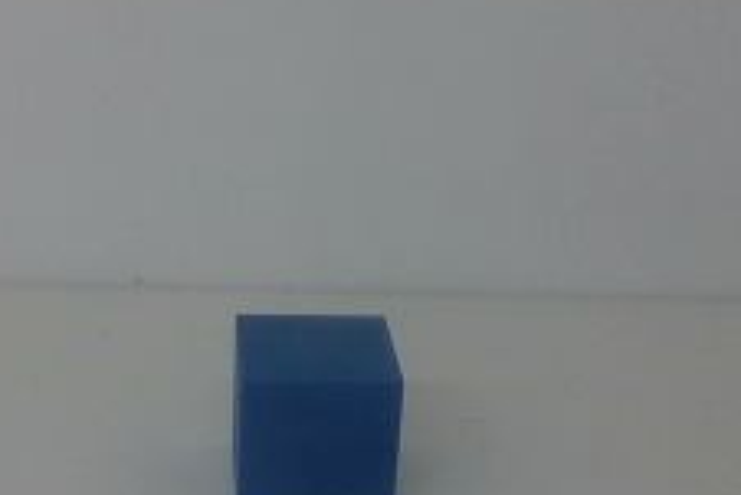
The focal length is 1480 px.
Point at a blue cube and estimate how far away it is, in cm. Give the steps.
Pixel: (316, 414)
Edges: (234, 417), (401, 417)
Size in pixels = 401 - 234 = 167 px
Real size: about 5.3 cm
Depth = focal length * real size / size in pixels = 1480 * 5.3 / 167 = 47.0 cm
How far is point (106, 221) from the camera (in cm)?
63.5
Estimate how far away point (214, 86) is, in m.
0.61
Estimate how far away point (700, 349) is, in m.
0.62
